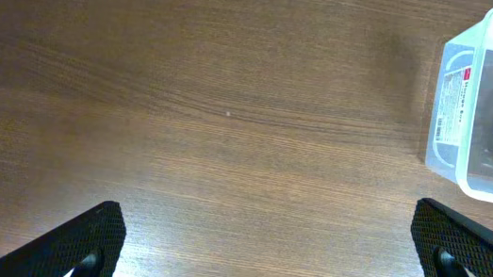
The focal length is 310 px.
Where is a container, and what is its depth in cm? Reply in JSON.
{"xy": [490, 106], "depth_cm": 37.5}
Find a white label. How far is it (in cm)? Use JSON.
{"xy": [456, 79], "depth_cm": 31.4}
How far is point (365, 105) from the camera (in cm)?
38.6
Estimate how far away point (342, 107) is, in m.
0.387
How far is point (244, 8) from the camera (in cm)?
39.9
